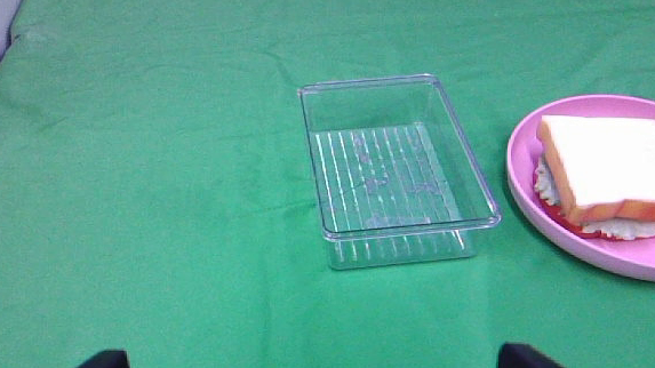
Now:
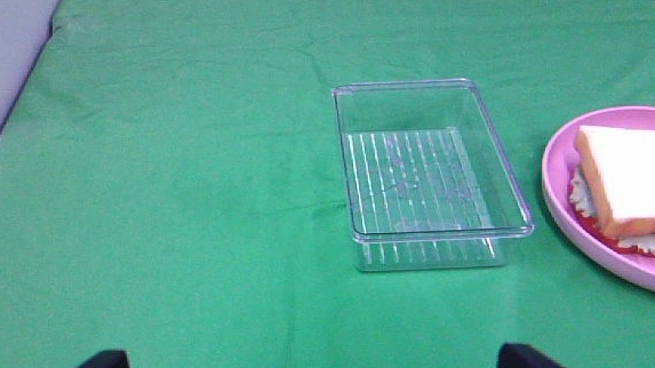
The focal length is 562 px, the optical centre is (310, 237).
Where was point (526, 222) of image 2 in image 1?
[493, 213]
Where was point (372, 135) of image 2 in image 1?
[339, 133]
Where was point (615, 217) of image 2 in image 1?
[578, 204]
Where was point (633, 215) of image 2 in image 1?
[596, 201]
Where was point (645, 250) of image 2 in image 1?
[608, 235]
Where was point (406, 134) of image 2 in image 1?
[373, 131]
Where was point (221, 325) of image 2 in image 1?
[196, 330]
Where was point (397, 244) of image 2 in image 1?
[368, 240]
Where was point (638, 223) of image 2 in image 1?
[600, 208]
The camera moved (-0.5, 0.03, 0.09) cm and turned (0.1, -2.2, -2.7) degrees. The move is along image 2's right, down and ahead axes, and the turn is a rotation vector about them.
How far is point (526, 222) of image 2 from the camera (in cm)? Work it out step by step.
Match in image 1: (493, 213)
Lens distortion: small
Corrected for the turn = (493, 213) rotated by (-0.1, 2.2, 2.7) degrees = (518, 223)
Shift in x = 518 - 526 = -8 px, too small to triangulate
Depth ≈ 41.6 cm
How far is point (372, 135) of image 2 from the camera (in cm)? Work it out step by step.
Match in image 1: (339, 133)
Lens distortion: small
Corrected for the turn = (339, 133) rotated by (-0.1, 2.2, 2.7) degrees = (366, 136)
Shift in x = 366 - 372 = -6 px, too small to triangulate
Depth ≈ 55.4 cm
